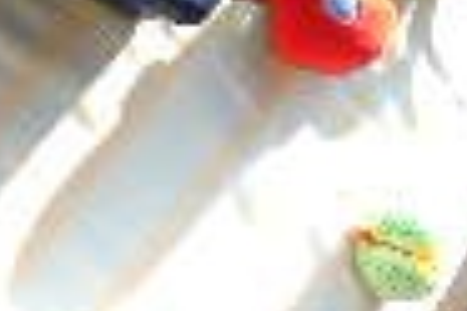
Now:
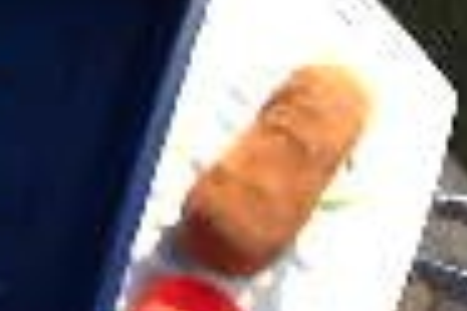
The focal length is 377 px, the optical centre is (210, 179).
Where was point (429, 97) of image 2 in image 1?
out of view
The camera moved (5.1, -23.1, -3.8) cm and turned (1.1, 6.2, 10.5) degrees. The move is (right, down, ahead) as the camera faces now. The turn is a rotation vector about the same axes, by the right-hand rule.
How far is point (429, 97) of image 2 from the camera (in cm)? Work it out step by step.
Match in image 1: out of view, so can't triangulate
Estimated depth ~ 45.4 cm
